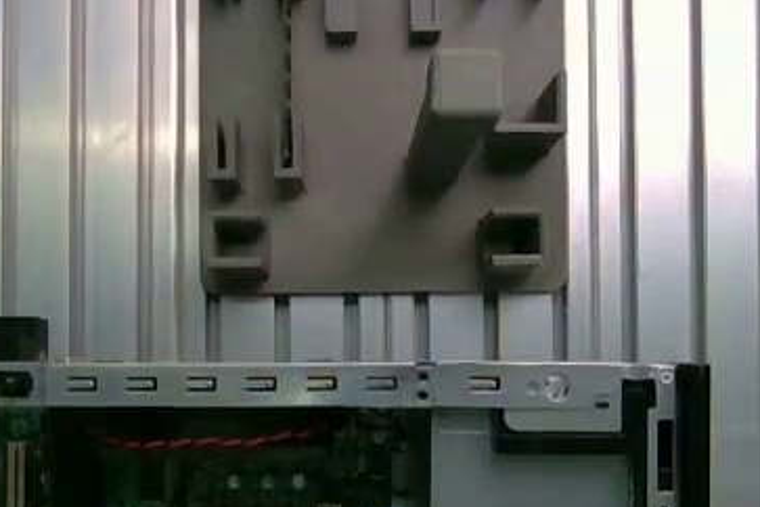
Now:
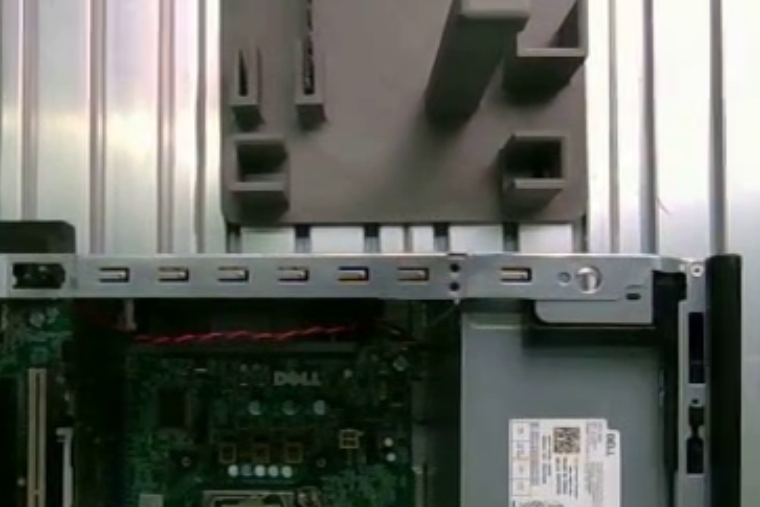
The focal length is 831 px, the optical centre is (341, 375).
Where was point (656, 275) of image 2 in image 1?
[625, 383]
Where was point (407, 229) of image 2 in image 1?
[387, 298]
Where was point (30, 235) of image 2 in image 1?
[1, 334]
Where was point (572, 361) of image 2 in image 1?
[542, 465]
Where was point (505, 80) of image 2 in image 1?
[485, 150]
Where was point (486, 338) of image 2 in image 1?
[455, 443]
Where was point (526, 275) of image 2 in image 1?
[495, 384]
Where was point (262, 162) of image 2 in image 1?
[240, 236]
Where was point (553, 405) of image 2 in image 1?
out of view
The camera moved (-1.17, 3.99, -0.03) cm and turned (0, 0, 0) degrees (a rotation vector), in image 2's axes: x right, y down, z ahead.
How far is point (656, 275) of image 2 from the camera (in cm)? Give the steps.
In image 1: (625, 383)
Lens distortion: small
Without the rotation = (625, 383) rotated by (0, 0, 0) degrees = (625, 383)
Shift in y = 383 - 275 = 108 px
Pixels from centre = 383 - 375 = 8 px
Depth = (focal length · move down - pixels from centre · move ahead) / shift = (831 · 3.99 - 8 · (-0.03)) / 108 = (3315.69 - (-0.24)) / 108 = 3315.93 / 108 = 30.7 cm
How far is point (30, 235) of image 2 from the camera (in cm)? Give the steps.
In image 1: (1, 334)
Lens distortion: small
Without the rotation = (1, 334) rotated by (0, 0, 0) degrees = (1, 334)
Shift in y = 334 - 235 = 99 px
Pixels from centre = 334 - 375 = -41 px
Depth = (focal length · move down - pixels from centre · move ahead) / shift = (831 · 3.99 - (-41) · (-0.03)) / 99 = (3315.69 - 1.23) / 99 = 3314.46 / 99 = 33.5 cm
